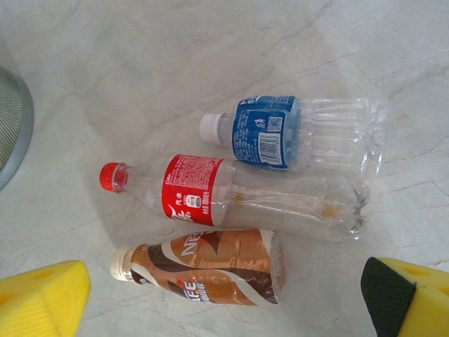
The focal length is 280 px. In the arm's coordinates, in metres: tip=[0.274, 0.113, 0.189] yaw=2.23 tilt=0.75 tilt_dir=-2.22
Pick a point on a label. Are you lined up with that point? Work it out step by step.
Label: at (189, 178)
Where the gripper would land if it went straight down: (262, 257)
Gap right in the picture: about -0.057 m
Gap up in the picture: about 0.063 m
Picture right, in the arm's axes = (cos(yaw), sin(yaw)) = (cos(2.23), sin(2.23)) = (-0.612, 0.790)
Picture up, in the arm's axes = (-sin(yaw), cos(yaw)) = (-0.790, -0.612)
Move = gap right * picture right + gap up * picture up = -0.057 * (-0.612, 0.790) + 0.063 * (-0.790, -0.612) = (-0.015, -0.084) m
Target = tip + move = (0.274, 0.113) + (-0.015, -0.084) = (0.259, 0.029) m
Length of the move = sqrt((-0.015)^2 + (-0.084)^2) = 0.085 m
Lined up (within 0.02 m)? 0.085 >= 0.02, so no
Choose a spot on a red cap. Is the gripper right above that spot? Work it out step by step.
Red cap: at (109, 179)
Where the gripper would land if it went straight down: (262, 257)
Gap right in the picture: about -0.148 m
Gap up in the picture: about 0.072 m
Picture right, in the arm's axes = (cos(yaw), sin(yaw)) = (cos(2.23), sin(2.23)) = (-0.612, 0.790)
Picture up, in the arm's axes = (-sin(yaw), cos(yaw)) = (-0.790, -0.612)
Move = gap right * picture right + gap up * picture up = -0.148 * (-0.612, 0.790) + 0.072 * (-0.790, -0.612) = (0.034, -0.161) m
Target = tip + move = (0.274, 0.113) + (0.034, -0.161) = (0.308, -0.048) m
Length of the move = sqrt(0.034^2 + (-0.161)^2) = 0.165 m
Lined up (within 0.02 m)? 0.165 >= 0.02, so no
